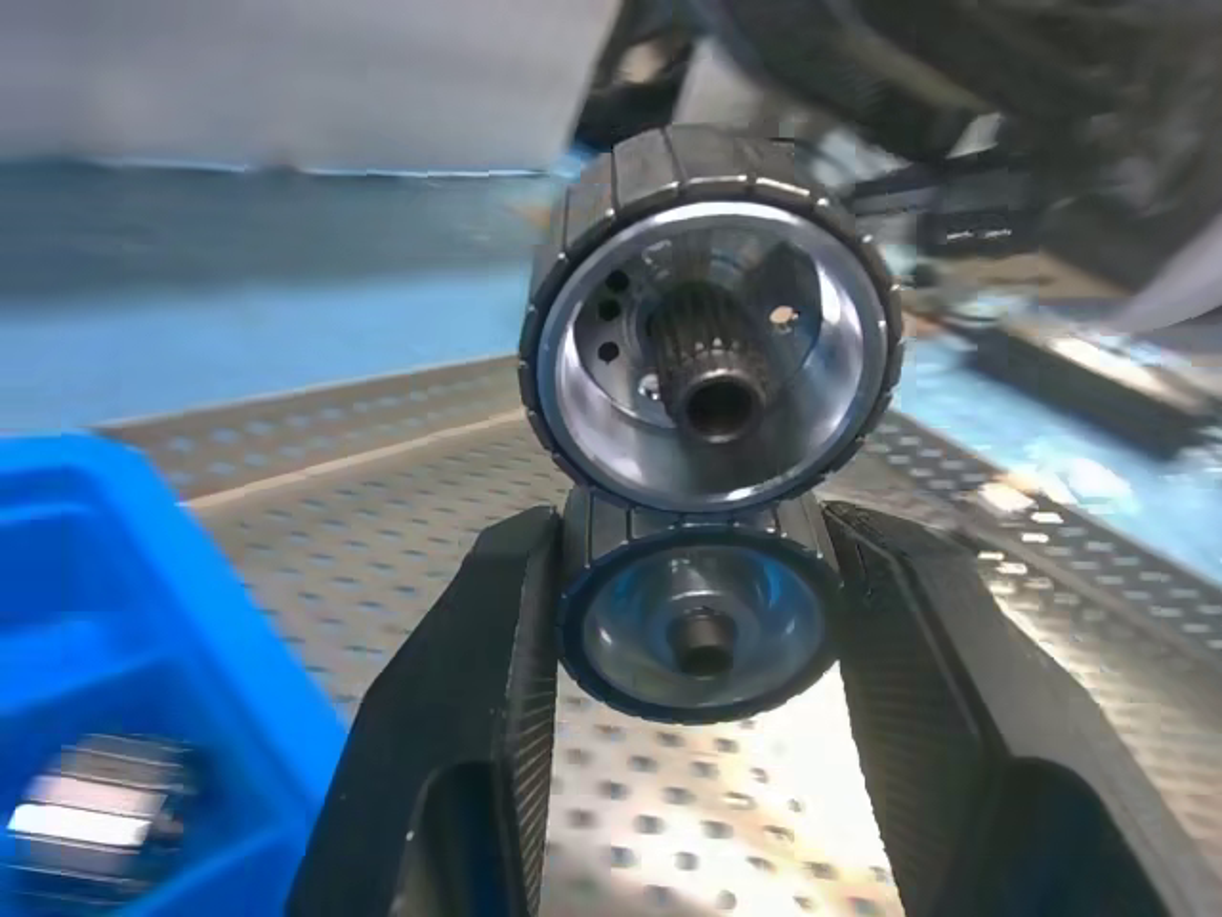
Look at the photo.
closer to viewer the dark ribbed roller at [715, 383] vs the blue tray at [176, 667] = the dark ribbed roller
the dark ribbed roller at [715, 383] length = 1.8 cm
true width of the dark ribbed roller at [715, 383] = 1.1 cm
